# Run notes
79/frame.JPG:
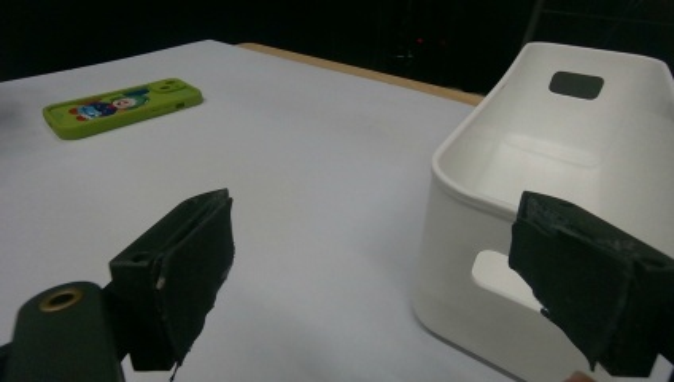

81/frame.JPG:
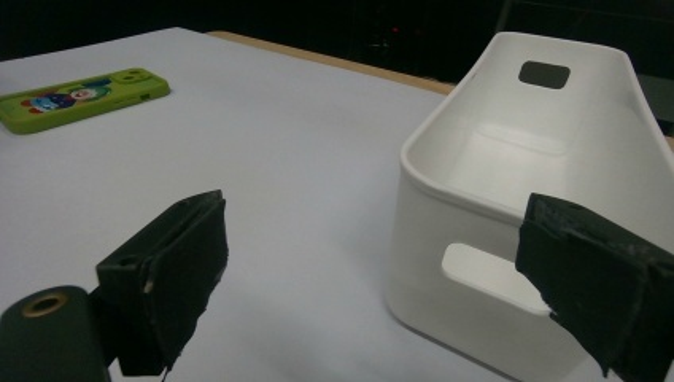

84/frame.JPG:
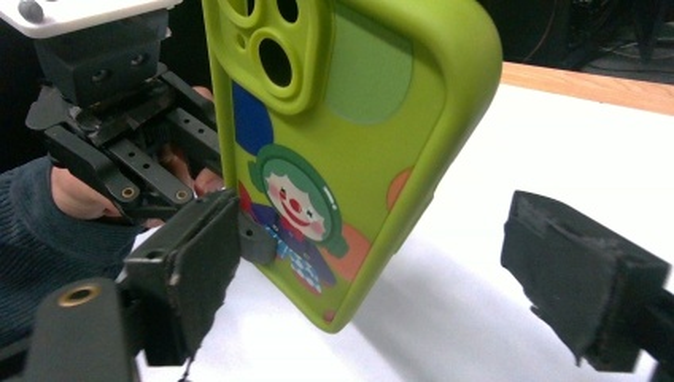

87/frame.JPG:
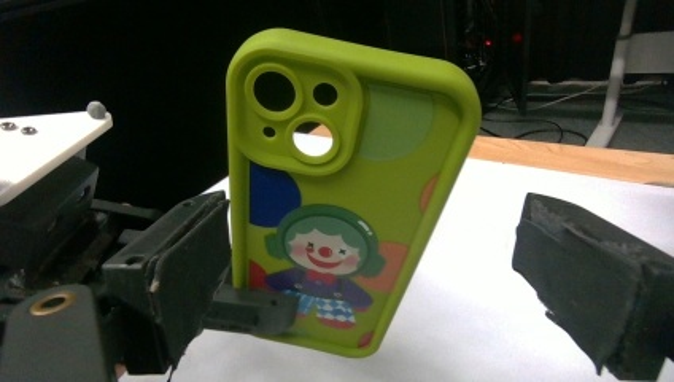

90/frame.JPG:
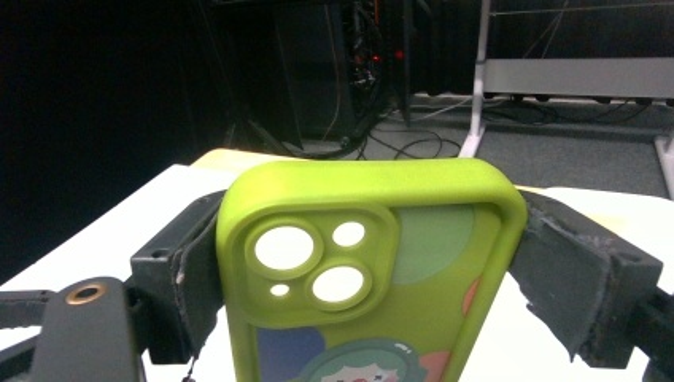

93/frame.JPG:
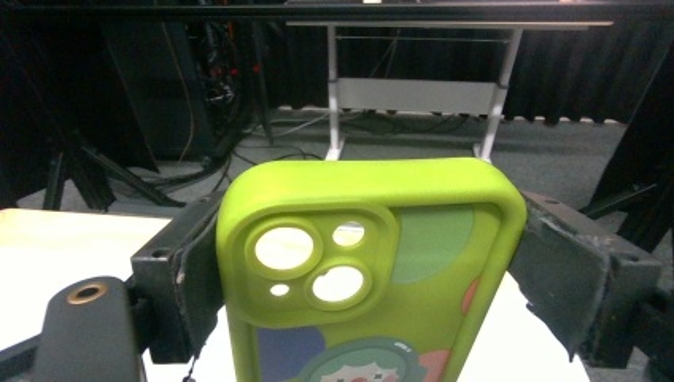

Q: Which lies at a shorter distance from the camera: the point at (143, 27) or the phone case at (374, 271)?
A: the phone case at (374, 271)
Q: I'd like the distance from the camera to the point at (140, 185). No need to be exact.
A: 1.44 m
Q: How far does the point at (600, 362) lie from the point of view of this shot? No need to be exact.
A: 0.07 m
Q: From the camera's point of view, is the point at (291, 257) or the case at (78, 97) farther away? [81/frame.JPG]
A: the case at (78, 97)
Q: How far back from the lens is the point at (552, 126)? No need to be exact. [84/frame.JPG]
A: 0.36 m
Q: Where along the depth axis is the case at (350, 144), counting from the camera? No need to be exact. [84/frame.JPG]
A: 0.07 m
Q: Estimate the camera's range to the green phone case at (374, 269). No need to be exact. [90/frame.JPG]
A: 0.08 m
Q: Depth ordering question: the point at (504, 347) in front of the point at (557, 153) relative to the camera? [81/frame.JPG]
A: yes
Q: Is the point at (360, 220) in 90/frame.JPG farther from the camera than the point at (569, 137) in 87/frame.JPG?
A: no
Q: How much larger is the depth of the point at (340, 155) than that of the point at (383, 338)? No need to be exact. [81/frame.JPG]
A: 0.13 m
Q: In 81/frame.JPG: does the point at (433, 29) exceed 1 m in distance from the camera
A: yes
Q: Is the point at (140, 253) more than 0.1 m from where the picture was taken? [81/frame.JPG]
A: no
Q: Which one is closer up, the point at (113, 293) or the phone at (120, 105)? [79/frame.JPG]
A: the point at (113, 293)
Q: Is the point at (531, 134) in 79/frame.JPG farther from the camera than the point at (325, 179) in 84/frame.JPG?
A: yes
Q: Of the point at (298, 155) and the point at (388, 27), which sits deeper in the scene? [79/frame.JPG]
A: the point at (388, 27)
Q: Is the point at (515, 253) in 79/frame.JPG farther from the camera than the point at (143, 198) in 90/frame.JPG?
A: no
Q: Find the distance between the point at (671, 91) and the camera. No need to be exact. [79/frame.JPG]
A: 0.21 m
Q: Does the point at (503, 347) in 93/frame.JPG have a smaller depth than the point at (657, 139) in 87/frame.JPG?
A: yes
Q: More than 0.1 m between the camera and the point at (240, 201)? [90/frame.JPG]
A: no
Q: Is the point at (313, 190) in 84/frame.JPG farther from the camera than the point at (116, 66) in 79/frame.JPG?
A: no
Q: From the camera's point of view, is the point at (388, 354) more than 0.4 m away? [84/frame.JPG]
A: no
